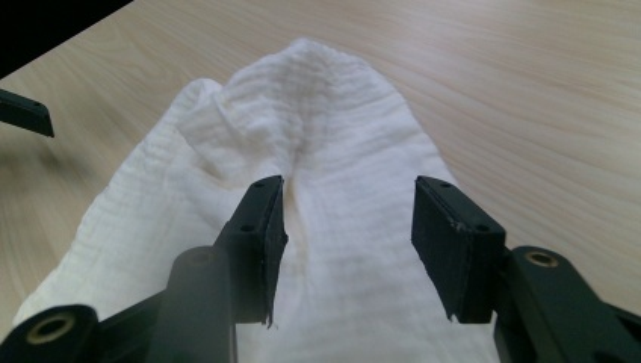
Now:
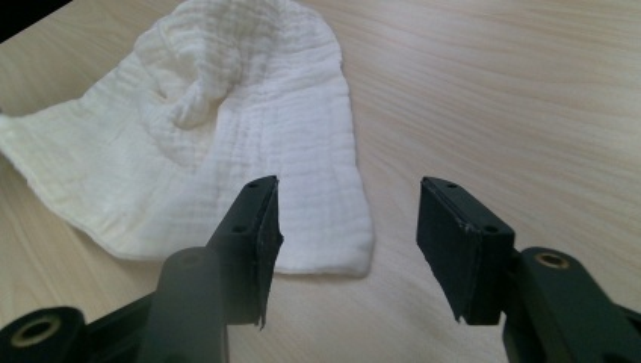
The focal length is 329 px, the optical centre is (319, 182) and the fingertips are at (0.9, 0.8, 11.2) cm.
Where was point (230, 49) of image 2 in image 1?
[295, 115]
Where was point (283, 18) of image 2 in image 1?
[334, 72]
